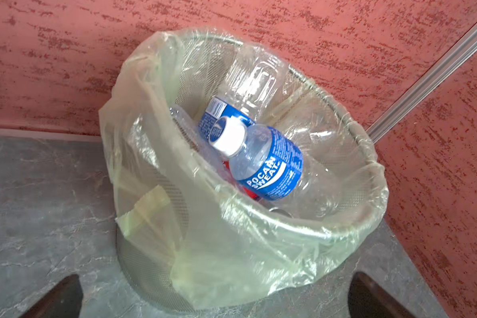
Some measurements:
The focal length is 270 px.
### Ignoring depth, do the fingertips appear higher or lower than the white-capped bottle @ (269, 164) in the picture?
lower

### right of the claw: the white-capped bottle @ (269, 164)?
yep

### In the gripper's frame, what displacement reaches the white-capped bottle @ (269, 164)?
right 5.5 cm, down 5.2 cm, forward 15.6 cm

